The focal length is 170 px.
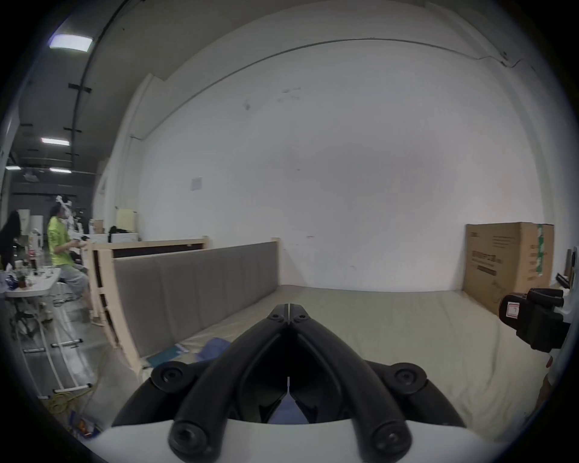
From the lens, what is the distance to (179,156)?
79.76 inches

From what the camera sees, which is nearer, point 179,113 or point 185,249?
point 185,249

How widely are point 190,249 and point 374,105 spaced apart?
214.9 centimetres

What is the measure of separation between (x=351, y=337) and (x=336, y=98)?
69.68 inches

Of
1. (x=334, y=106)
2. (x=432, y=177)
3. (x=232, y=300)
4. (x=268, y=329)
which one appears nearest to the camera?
(x=268, y=329)

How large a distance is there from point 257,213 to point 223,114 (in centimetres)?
142.7

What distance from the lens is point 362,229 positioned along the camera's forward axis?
3.855 feet

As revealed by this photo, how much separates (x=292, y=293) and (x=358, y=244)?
1.953 ft

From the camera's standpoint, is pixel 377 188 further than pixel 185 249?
No

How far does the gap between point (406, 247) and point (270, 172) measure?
1261 mm

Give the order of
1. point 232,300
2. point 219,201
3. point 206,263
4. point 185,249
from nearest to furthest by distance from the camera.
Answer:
point 206,263 < point 232,300 < point 185,249 < point 219,201

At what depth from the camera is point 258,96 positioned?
1.522 meters

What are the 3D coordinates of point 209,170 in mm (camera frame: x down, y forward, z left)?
(-707, 1750, 917)

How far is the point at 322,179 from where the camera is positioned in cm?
128.6

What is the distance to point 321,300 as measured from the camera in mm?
1024

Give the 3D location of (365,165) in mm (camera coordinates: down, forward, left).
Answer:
(-501, 1151, -569)

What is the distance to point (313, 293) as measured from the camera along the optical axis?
1152 millimetres

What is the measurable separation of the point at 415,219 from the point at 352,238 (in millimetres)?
501

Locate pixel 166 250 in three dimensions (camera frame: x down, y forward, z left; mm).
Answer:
(157, 1260, 1092)

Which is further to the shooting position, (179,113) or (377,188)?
(179,113)

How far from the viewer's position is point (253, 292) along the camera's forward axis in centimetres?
100.9

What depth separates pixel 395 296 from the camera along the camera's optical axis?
0.968 metres

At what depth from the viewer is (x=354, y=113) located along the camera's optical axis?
3.788 ft
